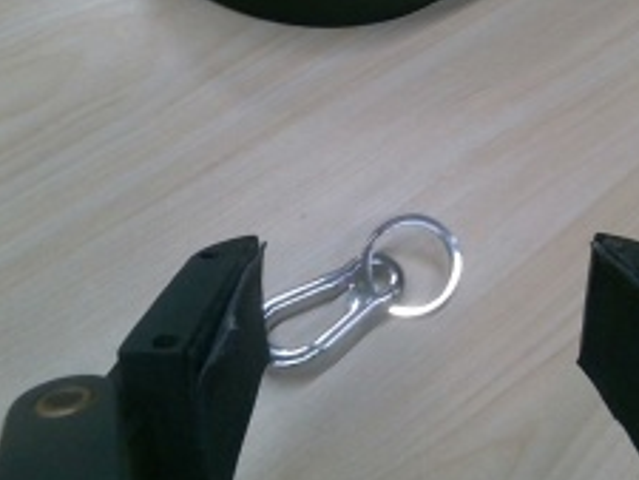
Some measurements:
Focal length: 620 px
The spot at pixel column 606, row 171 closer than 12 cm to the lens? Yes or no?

No.

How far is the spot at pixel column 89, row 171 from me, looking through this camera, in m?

0.192 m.

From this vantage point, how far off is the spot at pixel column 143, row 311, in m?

0.176 m.

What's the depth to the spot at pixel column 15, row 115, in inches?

7.8 in.

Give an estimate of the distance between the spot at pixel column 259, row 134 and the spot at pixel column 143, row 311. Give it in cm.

6.7 cm.

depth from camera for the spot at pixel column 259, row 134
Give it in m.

0.202 m.

